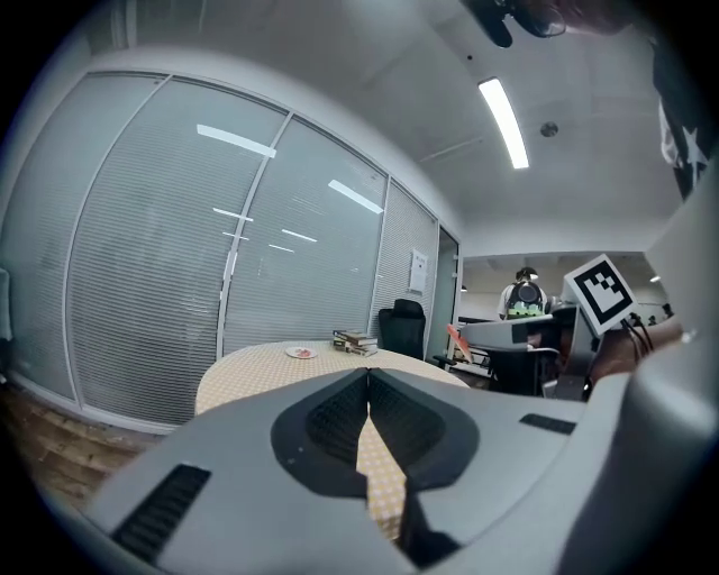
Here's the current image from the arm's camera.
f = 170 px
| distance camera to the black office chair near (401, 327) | 151 centimeters. |
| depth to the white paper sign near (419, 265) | 194 centimeters. |
